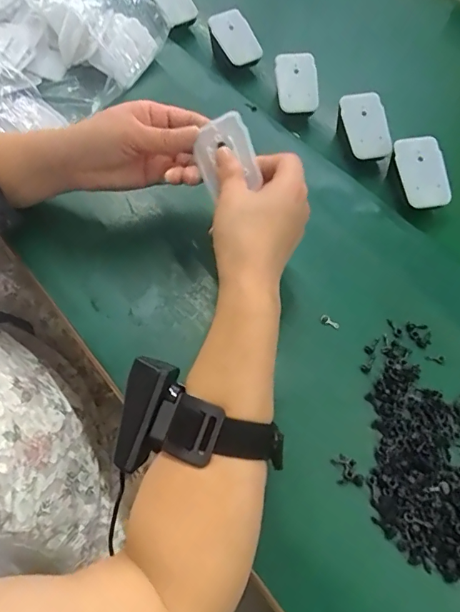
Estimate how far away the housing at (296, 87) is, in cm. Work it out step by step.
Edges: (296, 53), (296, 114)
True size ≈ 6.6 cm
Size in pixels = 114 - 53 = 61 px
Focal length ≈ 450 px
Distance from the camera = focal length * true size / size in pixels = 450 * 6.6 / 61 = 48.7 cm
